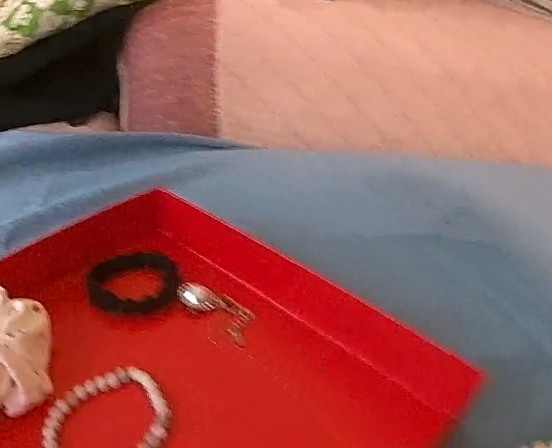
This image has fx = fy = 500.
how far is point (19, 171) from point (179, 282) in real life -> 230 millimetres.
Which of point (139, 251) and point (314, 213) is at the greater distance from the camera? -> Point (314, 213).
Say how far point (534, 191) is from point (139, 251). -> 386 millimetres.
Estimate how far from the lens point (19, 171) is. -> 407 millimetres.
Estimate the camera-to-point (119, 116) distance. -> 560 millimetres.
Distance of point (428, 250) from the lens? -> 349 millimetres.
